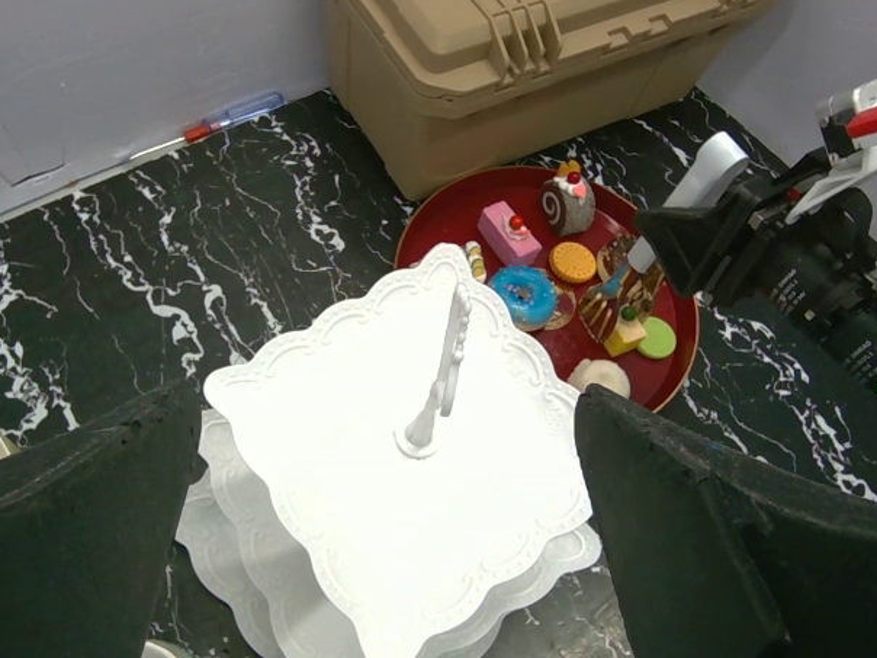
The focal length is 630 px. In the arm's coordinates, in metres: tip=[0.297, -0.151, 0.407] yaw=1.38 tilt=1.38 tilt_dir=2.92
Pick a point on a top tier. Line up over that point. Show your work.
Top tier: pixel (430, 527)
Spot straight below the gripper: (348, 510)
Offset right in the picture ≈ 0.035 m
Offset up in the picture ≈ -0.007 m
Picture right, in the arm's axes = (cos(yaw), sin(yaw)) = (cos(1.38), sin(1.38)) = (0.190, 0.982)
Picture up, in the arm's axes = (-sin(yaw), cos(yaw)) = (-0.982, 0.190)
Move = offset right · picture right + offset up · picture up = 0.035 · (0.190, 0.982) + (-0.007) · (-0.982, 0.190) = (0.014, 0.033) m
Goal = tip + move = (0.297, -0.151) + (0.014, 0.033) = (0.311, -0.118) m
Distance to move = √(0.014² + 0.033²) = 0.036 m
Already lined up (within 0.02 m)? 0.036 ≥ 0.02, so no
